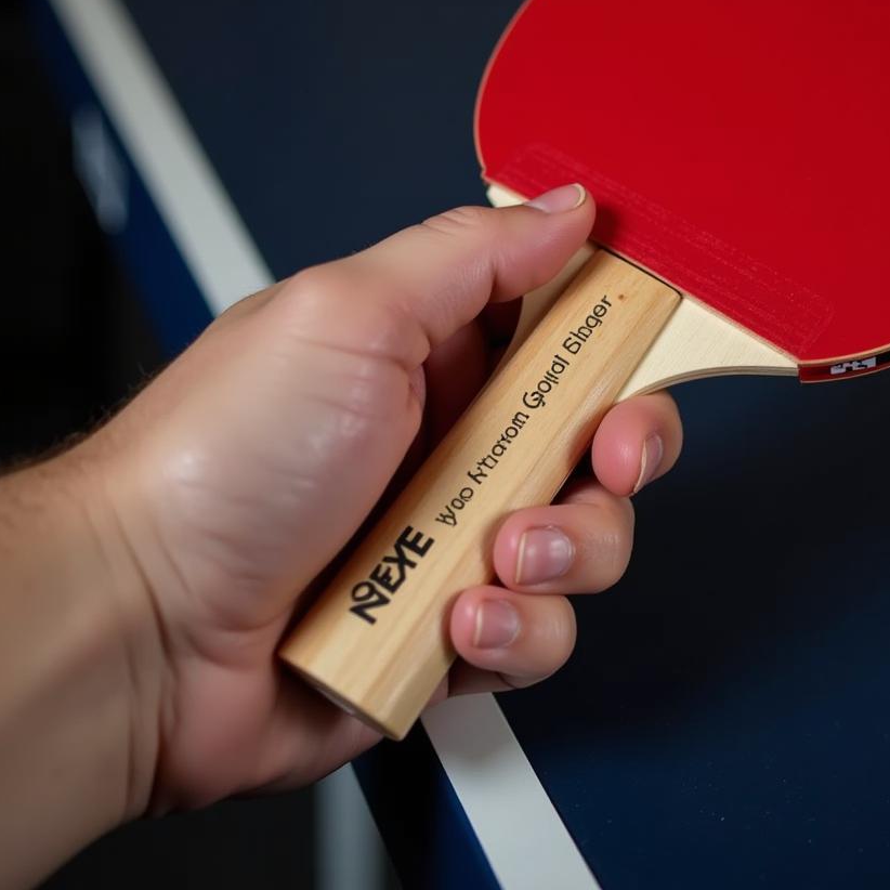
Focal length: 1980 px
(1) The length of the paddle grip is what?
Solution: It measures roughly 9.8 cm.
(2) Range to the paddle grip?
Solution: Estimated at 36.9 cm.
